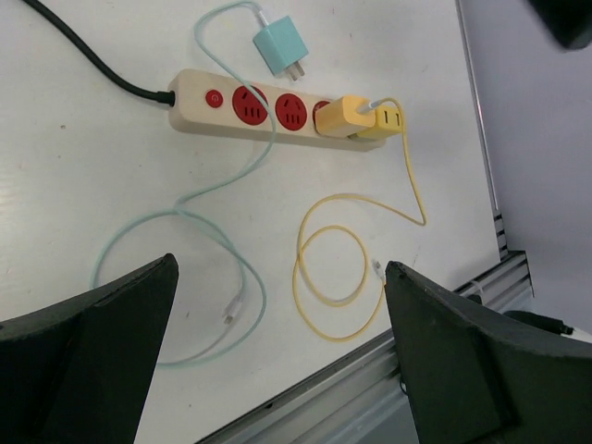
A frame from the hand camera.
Seen from the camera, does reaching the yellow plug at x=338, y=119 from its left put the hand between the cream power strip at x=215, y=105 and the yellow plug at x=338, y=119?
Answer:
Yes
Interpolating halfway from the yellow plug at x=338, y=119 toward the cream power strip at x=215, y=105, is the new point to the right or left of where you started?
Answer:
Left
